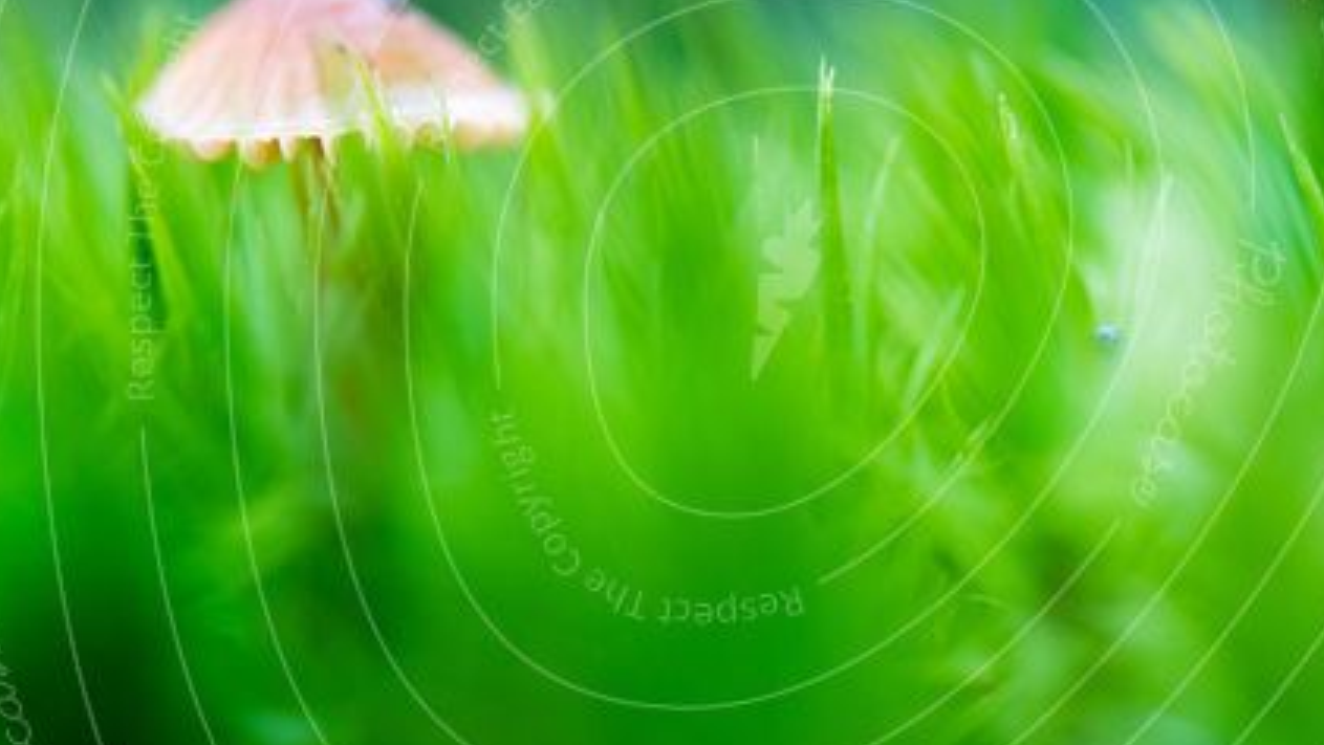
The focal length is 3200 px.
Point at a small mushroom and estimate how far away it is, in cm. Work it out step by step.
Pixel: (325, 73)
Opposite edges: (165, 70), (526, 99)
Size in pixels = √((526 − 165)² + (99 − 70)²) = 362 px
Physical size ≈ 1.2 cm
Depth = focal length × physical size ÷ size in pixels = 3200 × 1.2 ÷ 362 = 10.6 cm
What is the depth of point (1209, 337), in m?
0.098
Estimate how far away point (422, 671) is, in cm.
9.6
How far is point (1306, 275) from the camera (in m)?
0.100
